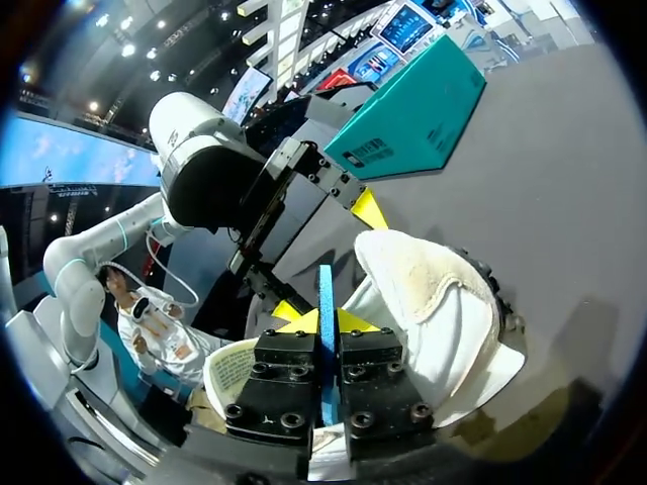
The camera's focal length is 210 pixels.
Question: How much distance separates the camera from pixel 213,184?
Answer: about 5.4 in

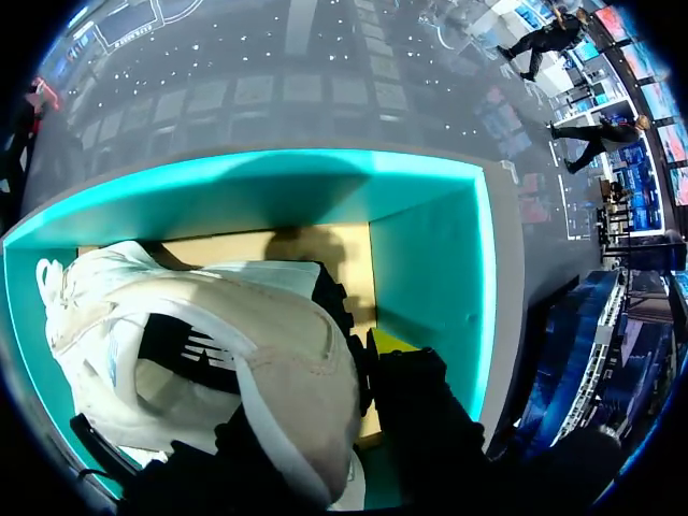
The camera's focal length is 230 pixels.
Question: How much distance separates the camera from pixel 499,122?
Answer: about 11.8 in

